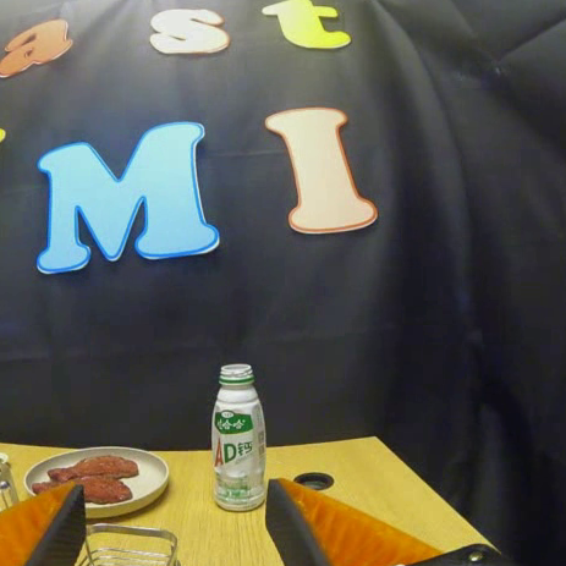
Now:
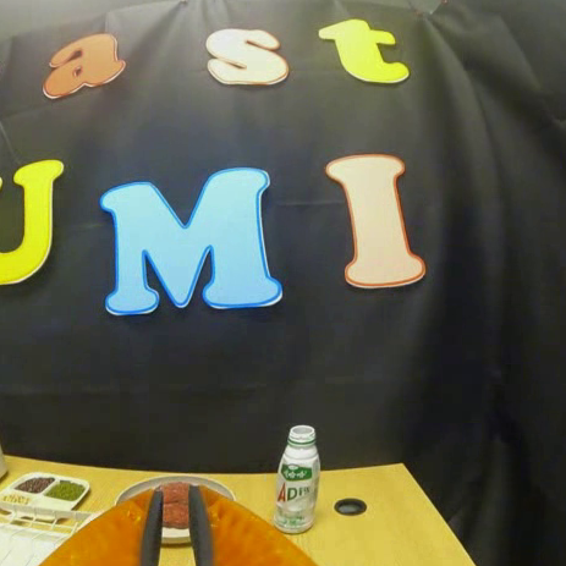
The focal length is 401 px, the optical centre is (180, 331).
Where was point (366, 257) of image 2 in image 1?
[310, 202]
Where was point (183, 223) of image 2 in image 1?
[117, 177]
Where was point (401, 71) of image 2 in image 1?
[342, 38]
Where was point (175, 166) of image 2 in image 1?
[113, 128]
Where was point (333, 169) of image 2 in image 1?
[272, 122]
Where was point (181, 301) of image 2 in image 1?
[113, 254]
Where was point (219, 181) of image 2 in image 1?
[154, 136]
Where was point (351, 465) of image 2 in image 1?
[313, 438]
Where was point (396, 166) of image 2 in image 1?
[338, 117]
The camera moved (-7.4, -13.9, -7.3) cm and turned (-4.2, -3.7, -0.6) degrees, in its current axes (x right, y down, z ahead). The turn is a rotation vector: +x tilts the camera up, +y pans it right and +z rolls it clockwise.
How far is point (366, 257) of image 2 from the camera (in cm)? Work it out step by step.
Same point in image 1: (310, 202)
Lens distortion: too large to triangulate
Depth ≈ 67.5 cm
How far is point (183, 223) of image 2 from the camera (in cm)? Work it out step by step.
Same point in image 1: (117, 177)
Lens distortion: too large to triangulate
Depth ≈ 73.8 cm
